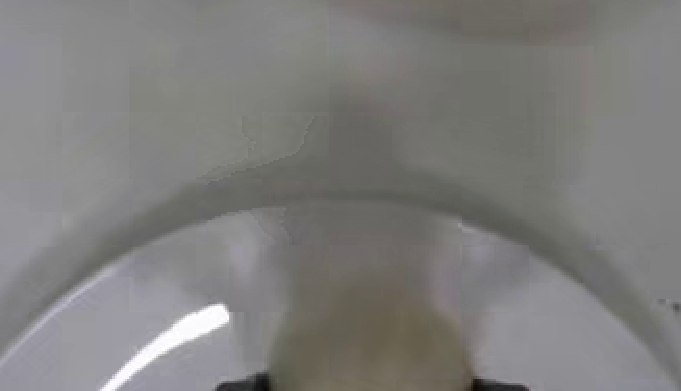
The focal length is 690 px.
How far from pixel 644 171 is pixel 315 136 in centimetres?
14.7

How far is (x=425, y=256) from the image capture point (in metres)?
0.274

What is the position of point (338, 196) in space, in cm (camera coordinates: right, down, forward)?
(-0.1, 0.1, 28.6)

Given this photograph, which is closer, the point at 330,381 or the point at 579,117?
the point at 330,381

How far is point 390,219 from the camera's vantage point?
10.65 inches

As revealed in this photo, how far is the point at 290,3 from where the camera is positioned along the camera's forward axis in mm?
298

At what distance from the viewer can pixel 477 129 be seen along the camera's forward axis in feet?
0.984

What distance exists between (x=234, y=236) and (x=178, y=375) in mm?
57

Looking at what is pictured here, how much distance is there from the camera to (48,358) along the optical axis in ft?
0.805

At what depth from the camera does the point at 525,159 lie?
301 mm

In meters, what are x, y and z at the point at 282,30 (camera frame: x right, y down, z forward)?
(-0.025, -0.069, 0.296)

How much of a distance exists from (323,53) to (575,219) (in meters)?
0.130

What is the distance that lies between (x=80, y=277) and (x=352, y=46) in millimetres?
147

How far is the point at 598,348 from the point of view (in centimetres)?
28.0

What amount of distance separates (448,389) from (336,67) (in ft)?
0.462

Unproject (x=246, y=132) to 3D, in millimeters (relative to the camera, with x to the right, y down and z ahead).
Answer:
(-39, -26, 286)

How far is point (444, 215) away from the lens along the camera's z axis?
27.3cm

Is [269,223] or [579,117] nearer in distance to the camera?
[269,223]

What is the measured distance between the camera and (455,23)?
30.6cm

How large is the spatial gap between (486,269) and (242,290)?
9.7 centimetres

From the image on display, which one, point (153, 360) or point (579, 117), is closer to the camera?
point (153, 360)
